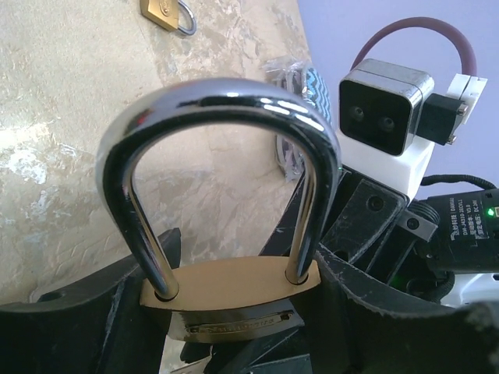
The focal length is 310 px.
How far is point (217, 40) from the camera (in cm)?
32.7
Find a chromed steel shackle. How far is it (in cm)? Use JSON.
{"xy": [219, 100], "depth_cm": 5.0}
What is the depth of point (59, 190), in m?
0.178
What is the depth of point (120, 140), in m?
0.053
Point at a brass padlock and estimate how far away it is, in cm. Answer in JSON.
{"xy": [243, 298], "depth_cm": 9.1}
